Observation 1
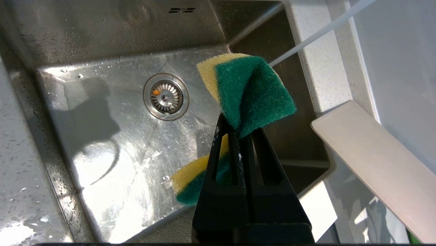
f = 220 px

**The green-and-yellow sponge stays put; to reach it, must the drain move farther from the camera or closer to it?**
closer

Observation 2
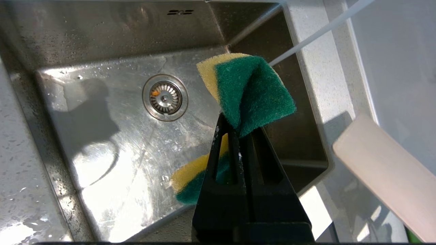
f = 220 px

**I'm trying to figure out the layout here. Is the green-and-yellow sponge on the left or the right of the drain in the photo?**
right

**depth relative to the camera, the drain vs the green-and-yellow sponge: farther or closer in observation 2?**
farther

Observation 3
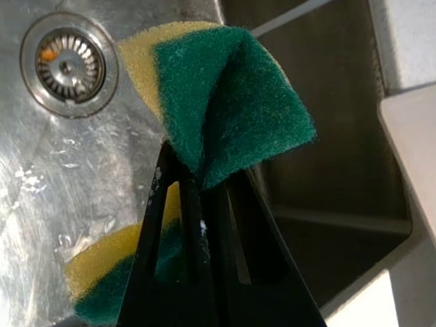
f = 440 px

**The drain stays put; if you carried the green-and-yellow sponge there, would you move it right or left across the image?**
left

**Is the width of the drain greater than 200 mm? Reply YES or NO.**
NO

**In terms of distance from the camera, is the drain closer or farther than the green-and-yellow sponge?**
farther

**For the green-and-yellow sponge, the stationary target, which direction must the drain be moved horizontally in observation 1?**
right

